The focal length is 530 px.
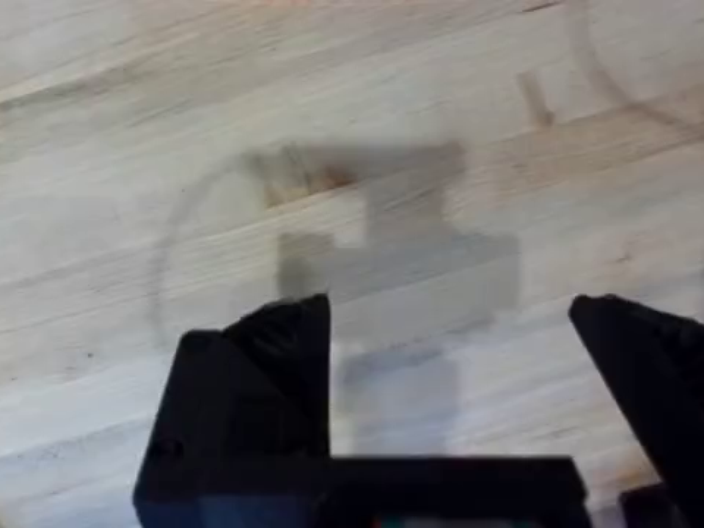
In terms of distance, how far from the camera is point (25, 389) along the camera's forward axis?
0.434m

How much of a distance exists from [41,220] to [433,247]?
0.318m

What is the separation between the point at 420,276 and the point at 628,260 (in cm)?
17.1

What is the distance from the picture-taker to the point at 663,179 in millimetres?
442

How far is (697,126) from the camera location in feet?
1.440

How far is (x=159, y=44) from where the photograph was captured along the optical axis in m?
0.413

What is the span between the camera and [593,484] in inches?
18.29

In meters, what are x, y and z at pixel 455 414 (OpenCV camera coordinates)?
(0.087, 0.127, 0.453)

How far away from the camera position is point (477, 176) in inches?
17.11

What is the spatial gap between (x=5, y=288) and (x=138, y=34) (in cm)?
23.1

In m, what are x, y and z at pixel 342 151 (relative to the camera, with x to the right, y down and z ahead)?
(-0.008, -0.090, 0.428)

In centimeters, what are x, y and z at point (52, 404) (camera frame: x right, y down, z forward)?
(-25.1, 11.7, 43.6)

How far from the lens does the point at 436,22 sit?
0.421 meters

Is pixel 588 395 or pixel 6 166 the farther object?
pixel 588 395

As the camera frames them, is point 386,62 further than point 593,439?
No

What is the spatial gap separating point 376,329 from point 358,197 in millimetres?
109

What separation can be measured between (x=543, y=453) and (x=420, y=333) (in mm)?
150

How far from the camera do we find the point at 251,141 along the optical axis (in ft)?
1.390

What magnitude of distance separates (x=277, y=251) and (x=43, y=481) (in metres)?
0.282

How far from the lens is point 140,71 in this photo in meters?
0.414

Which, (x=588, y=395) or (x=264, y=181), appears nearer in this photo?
(x=264, y=181)
